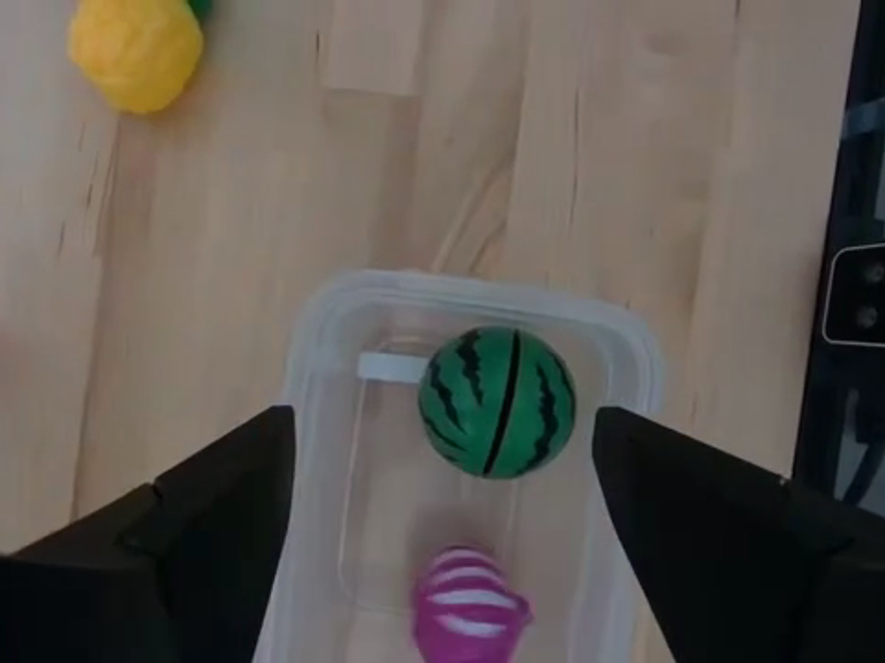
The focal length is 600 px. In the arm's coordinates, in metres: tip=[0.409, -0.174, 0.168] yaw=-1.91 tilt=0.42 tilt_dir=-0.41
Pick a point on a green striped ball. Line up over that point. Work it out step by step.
Green striped ball: at (495, 400)
Going straight down, the gripper lands at: (406, 405)
Gap right in the picture ≈ 0.028 m
Gap up in the picture ≈ 0.005 m
Picture right, in the arm's axes = (cos(yaw), sin(yaw)) = (cos(-1.91), sin(-1.91)) = (-0.333, -0.943)
Picture up, in the arm's axes = (-sin(yaw), cos(yaw)) = (0.943, -0.333)
Move = gap right · picture right + gap up · picture up = 0.028 · (-0.333, -0.943) + 0.005 · (0.943, -0.333) = (-0.005, -0.028) m
Target = tip + move = (0.409, -0.174) + (-0.005, -0.028) = (0.404, -0.202) m
Length of the move = √((-0.005)² + (-0.028)²) = 0.028 m
Lined up to begin with (within 0.02 m)? 0.028 ≥ 0.02, so no
